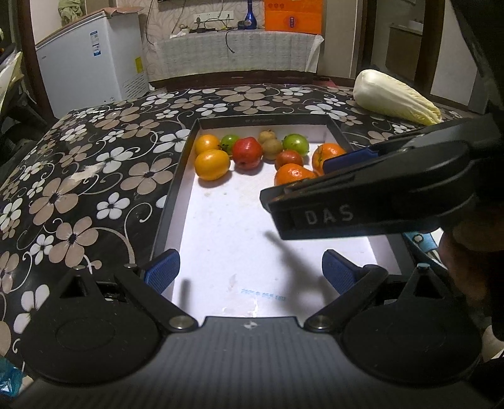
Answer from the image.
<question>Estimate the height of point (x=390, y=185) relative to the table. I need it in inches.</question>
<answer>4.9 in</answer>
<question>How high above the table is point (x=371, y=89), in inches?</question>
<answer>2.1 in</answer>
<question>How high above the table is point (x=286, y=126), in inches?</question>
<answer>1.1 in</answer>
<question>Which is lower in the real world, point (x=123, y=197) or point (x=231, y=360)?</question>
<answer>point (x=123, y=197)</answer>
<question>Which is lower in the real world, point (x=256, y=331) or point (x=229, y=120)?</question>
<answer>point (x=229, y=120)</answer>
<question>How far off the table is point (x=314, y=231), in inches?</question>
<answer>3.6 in</answer>
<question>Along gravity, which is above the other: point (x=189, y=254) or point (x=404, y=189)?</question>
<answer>point (x=404, y=189)</answer>
